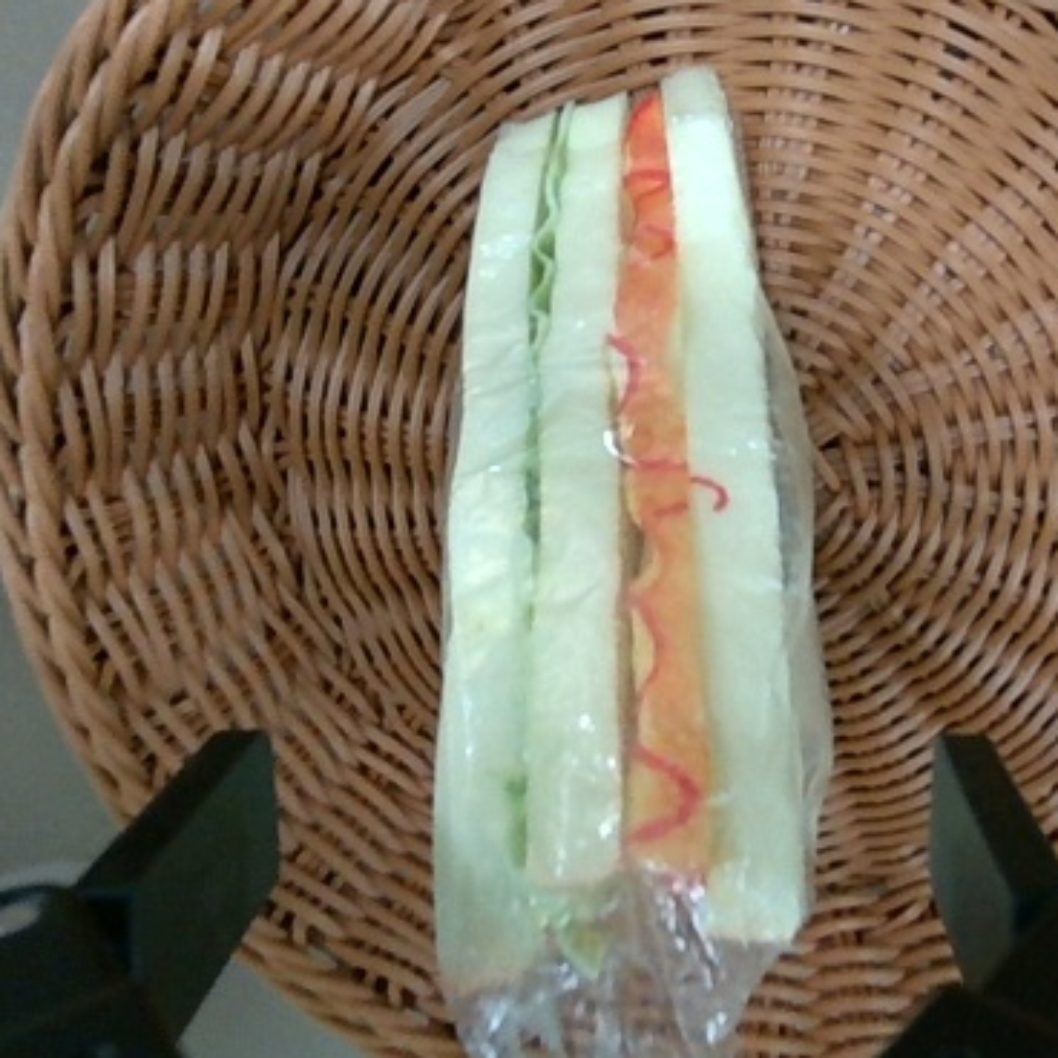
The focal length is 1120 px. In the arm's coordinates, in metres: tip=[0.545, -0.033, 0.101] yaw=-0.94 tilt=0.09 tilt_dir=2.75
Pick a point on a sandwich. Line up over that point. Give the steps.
Sandwich: at (628, 550)
Spot straight below the gripper: (612, 751)
Offset right in the image ≈ 0.003 m
Offset up in the image ≈ 0.029 m
Image right, in the arm's axes = (cos(yaw), sin(yaw)) = (cos(-0.94), sin(-0.94)) = (0.590, -0.808)
Image up, in the arm's axes = (-sin(yaw), cos(yaw)) = (0.808, 0.590)
Move = offset right * image right + offset up * image up = 0.003 * (0.590, -0.808) + 0.029 * (0.808, 0.590) = (0.025, 0.015) m
Goal = tip + move = (0.545, -0.033) + (0.025, 0.015) = (0.570, -0.018) m
Distance to move = sqrt(0.025^2 + 0.015^2) = 0.029 m
Lined up to begin with (within 0.02 m)? 0.029 >= 0.02, so no
